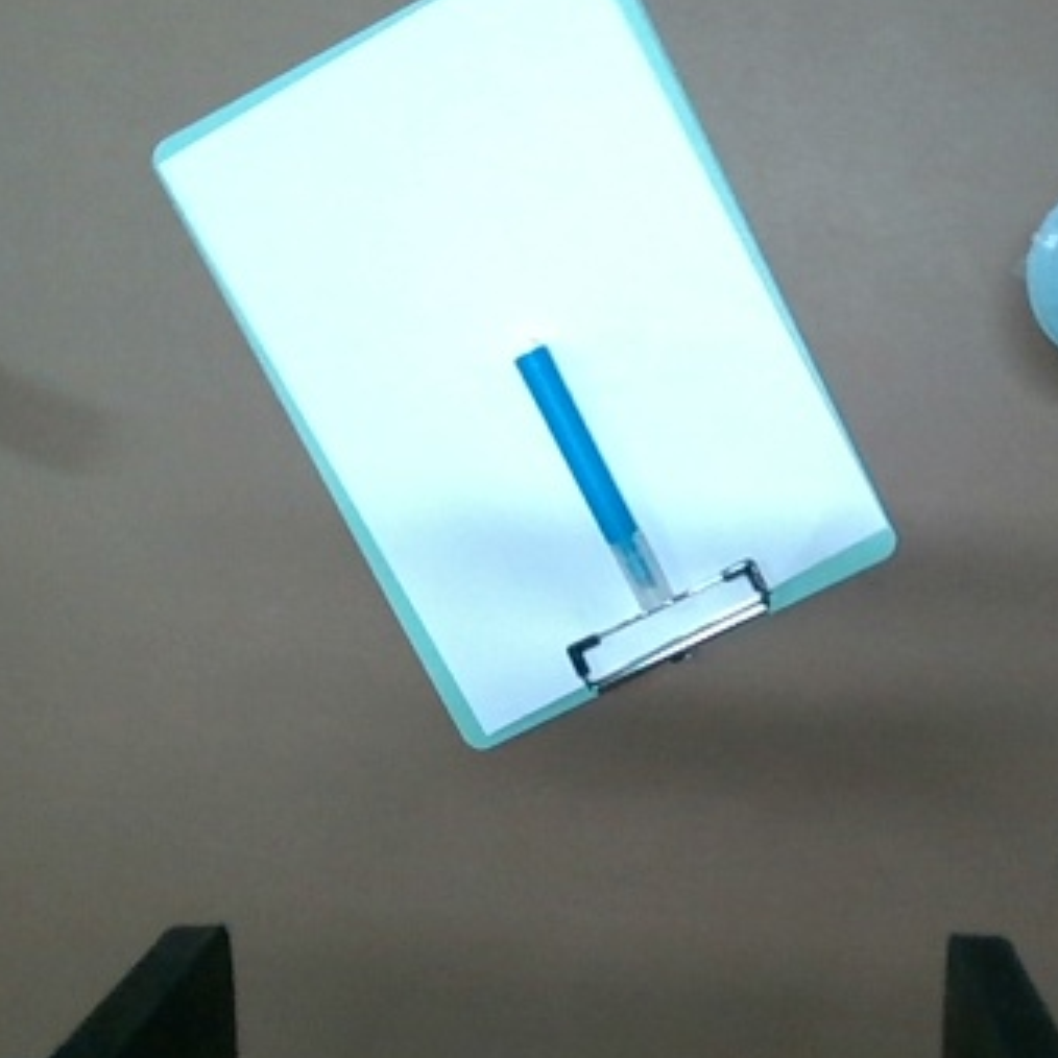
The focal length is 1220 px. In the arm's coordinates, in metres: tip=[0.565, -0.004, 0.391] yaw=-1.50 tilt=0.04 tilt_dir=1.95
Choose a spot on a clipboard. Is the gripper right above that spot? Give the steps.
Clipboard: pixel (474, 189)
Going straight down, the gripper lands at: (678, 547)
Gap right in the picture ≈ -0.087 m
Gap up in the picture ≈ 0.161 m
Picture right, in the arm's axes = (cos(yaw), sin(yaw)) = (cos(-1.50), sin(-1.50)) = (0.071, -0.997)
Picture up, in the arm's axes = (-sin(yaw), cos(yaw)) = (0.997, 0.071)
Move = gap right × picture right + gap up × picture up = -0.087 × (0.071, -0.997) + 0.161 × (0.997, 0.071) = (0.154, 0.098) m
Target = tip + move = (0.565, -0.004) + (0.154, 0.098) = (0.719, 0.094) m
Length of the move = √(0.154² + 0.098²) = 0.183 m
Lined up (within 0.02 m)? 0.183 ≥ 0.02, so no
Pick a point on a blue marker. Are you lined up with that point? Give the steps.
Blue marker: pixel (536, 364)
Going straight down, the gripper lands at: (678, 547)
Gap right in the picture ≈ -0.060 m
Gap up in the picture ≈ 0.083 m
Picture right, in the arm's axes = (cos(yaw), sin(yaw)) = (cos(-1.50), sin(-1.50)) = (0.071, -0.997)
Picture up, in the arm's axes = (-sin(yaw), cos(yaw)) = (0.997, 0.071)
Move = gap right × picture right + gap up × picture up = -0.060 × (0.071, -0.997) + 0.083 × (0.997, 0.071) = (0.078, 0.066) m
Target = tip + move = (0.565, -0.004) + (0.078, 0.066) = (0.643, 0.062) m
Length of the move = √(0.078² + 0.066²) = 0.102 m
Lined up (within 0.02 m)? 0.102 ≥ 0.02, so no
